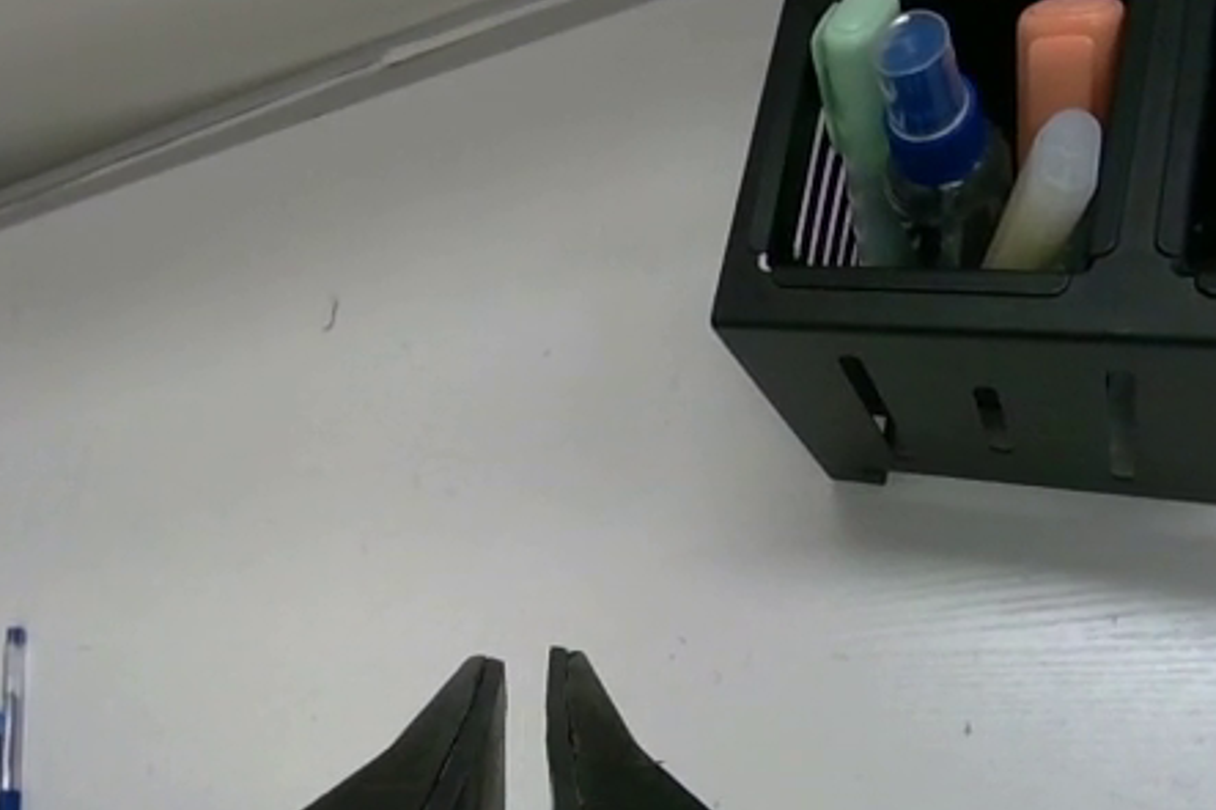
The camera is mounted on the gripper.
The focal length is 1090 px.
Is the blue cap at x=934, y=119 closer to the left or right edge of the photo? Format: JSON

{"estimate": "right"}

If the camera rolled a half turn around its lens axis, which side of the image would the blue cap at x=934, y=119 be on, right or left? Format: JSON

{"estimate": "left"}

